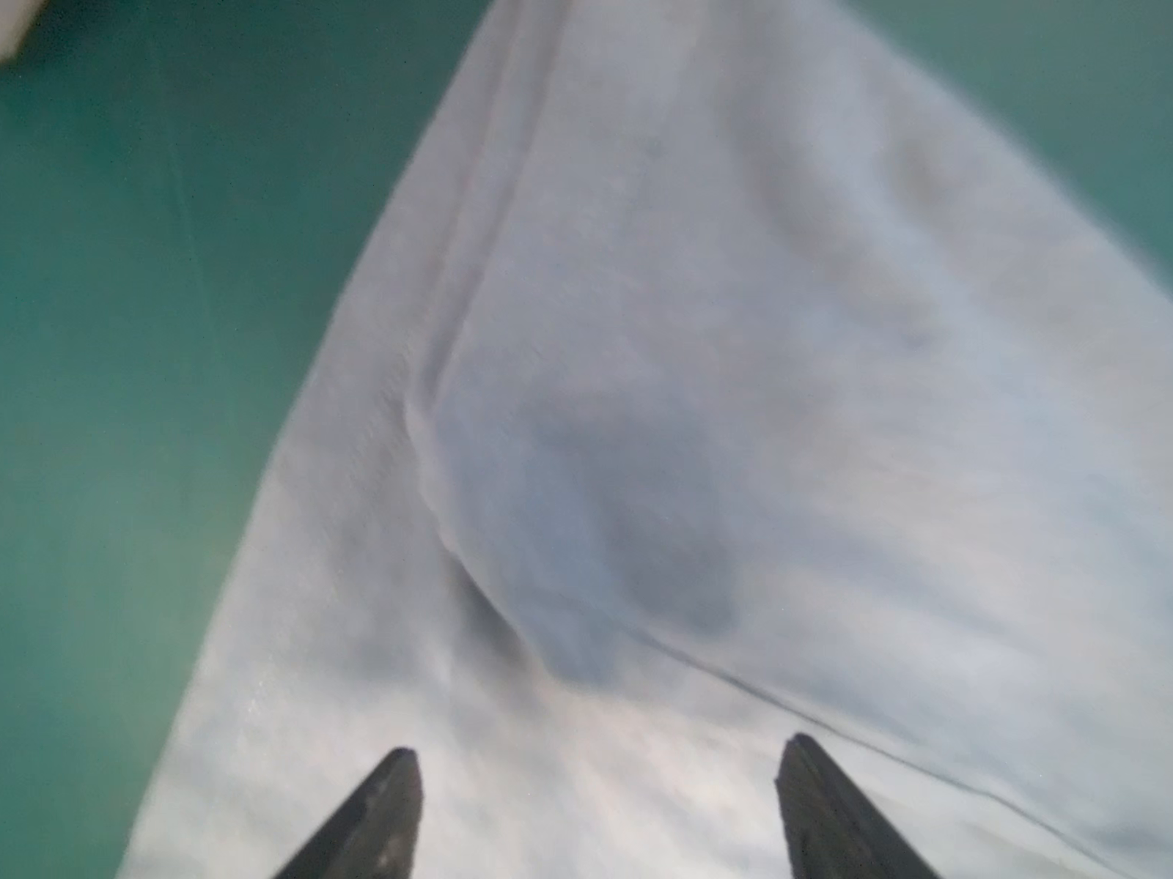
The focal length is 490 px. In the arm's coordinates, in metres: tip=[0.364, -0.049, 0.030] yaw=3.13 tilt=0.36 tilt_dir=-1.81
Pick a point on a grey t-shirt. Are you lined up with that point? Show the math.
Grey t-shirt: at (765, 437)
Spot straight below the gripper: (582, 671)
Gap right in the picture ≈ 0.042 m
Gap up in the picture ≈ 0.051 m
Picture right, in the arm's axes = (cos(yaw), sin(yaw)) = (cos(3.13), sin(3.13)) = (-1.000, 0.012)
Picture up, in the arm's axes = (-sin(yaw), cos(yaw)) = (-0.012, -1.000)
Move = gap right · picture right + gap up · picture up = 0.042 · (-1.000, 0.012) + 0.051 · (-0.012, -1.000) = (-0.043, -0.050) m
New position = tip + move = (0.364, -0.049) + (-0.043, -0.050) = (0.321, -0.099) m
Distance to move = √((-0.043)² + (-0.050)²) = 0.066 m
Lined up (within 0.02 m)? 0.066 ≥ 0.02, so no
